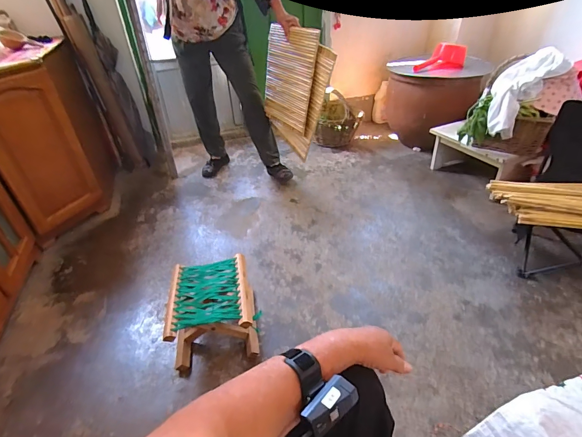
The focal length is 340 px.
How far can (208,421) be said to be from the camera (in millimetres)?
320

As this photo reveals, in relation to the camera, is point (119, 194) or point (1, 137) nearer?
point (1, 137)

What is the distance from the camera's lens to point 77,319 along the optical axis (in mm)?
1174

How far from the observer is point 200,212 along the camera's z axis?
65.02 inches

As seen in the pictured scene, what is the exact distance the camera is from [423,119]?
1898 millimetres

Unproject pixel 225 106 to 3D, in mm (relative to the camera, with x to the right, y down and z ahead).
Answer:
(-422, -718, 2179)

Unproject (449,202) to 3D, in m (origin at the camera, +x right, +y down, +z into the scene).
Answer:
(0.741, -0.073, 1.588)

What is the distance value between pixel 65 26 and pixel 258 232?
4.396 ft

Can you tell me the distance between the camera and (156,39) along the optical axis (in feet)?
6.36

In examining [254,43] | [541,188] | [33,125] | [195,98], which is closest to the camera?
[541,188]

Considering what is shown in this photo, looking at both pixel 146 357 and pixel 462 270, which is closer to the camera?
pixel 146 357

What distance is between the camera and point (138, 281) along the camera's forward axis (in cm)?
130.6

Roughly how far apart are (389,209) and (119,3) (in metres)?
1.66

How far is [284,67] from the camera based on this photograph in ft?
4.70

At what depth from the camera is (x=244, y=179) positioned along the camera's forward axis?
6.130 feet

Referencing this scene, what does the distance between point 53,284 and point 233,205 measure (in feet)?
2.62

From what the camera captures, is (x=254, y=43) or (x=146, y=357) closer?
(x=146, y=357)

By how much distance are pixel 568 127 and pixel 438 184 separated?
622 mm

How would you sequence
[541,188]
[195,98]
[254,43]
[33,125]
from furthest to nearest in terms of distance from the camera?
[195,98], [254,43], [33,125], [541,188]

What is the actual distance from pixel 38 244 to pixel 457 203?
1831 millimetres

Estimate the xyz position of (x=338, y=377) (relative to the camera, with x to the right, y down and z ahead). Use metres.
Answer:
(0.056, 0.189, 0.403)

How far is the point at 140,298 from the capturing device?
1.23m

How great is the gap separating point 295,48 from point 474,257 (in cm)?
107.0
